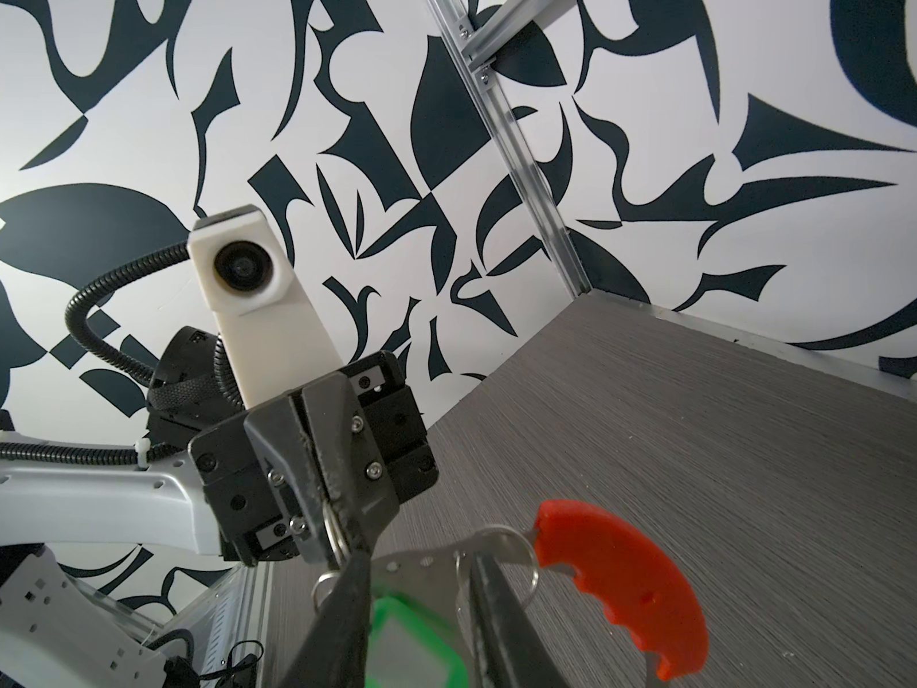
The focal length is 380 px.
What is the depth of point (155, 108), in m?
0.496
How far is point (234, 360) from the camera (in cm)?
15.8
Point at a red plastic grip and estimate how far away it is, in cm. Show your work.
Location: (626, 571)
Endpoints: (604, 604), (658, 547)
Size in the image = √((658 − 604)² + (604 − 547)²) = 79 px
True size ≈ 2.2 cm
Distance from the camera = focal length × true size ÷ size in the image = 380 × 2.2 ÷ 79 = 10.6 cm
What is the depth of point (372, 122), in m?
0.567
